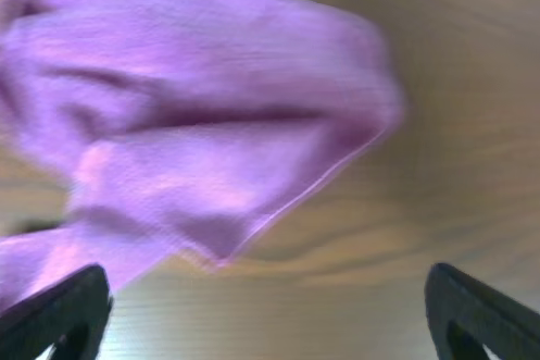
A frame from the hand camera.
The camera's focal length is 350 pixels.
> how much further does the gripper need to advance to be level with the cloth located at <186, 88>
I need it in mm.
162 millimeters
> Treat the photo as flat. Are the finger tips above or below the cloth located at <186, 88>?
below
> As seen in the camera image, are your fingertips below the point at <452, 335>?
no
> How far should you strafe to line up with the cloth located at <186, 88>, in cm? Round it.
left 5 centimeters
